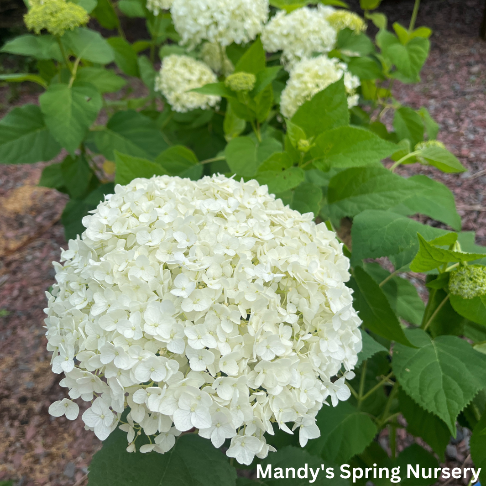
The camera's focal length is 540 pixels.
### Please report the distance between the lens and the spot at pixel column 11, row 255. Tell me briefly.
About 100.1 centimetres from the camera.

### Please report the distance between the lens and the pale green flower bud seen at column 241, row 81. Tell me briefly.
About 62.3 centimetres from the camera.

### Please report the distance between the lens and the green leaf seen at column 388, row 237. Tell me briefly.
About 48.7 centimetres from the camera.

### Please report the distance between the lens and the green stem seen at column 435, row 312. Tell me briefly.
About 53.8 centimetres from the camera.

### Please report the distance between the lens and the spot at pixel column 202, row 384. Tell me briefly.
About 39.9 centimetres from the camera.

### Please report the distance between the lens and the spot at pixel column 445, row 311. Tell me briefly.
About 54.5 centimetres from the camera.

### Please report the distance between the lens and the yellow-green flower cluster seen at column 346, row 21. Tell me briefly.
82.5 centimetres from the camera.

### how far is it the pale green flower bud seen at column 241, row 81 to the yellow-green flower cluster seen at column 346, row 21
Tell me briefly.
roughly 30.0 centimetres

